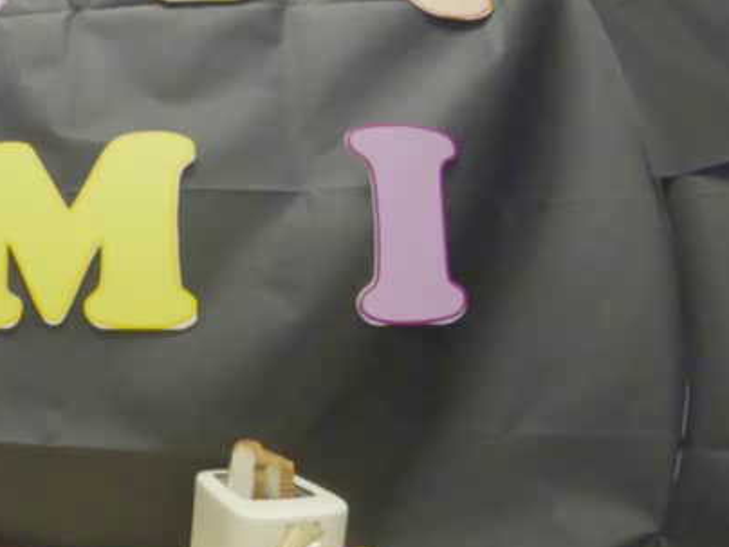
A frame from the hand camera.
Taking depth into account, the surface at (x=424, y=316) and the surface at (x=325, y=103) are 34.9 cm apart.
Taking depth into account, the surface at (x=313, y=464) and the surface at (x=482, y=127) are 58.1 cm apart.
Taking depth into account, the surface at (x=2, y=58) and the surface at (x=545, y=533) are 112.6 cm apart.
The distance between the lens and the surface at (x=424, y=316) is 77.5 cm.
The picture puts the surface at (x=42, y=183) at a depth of 72.0 cm.
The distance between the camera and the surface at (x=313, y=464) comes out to 74.3 cm.
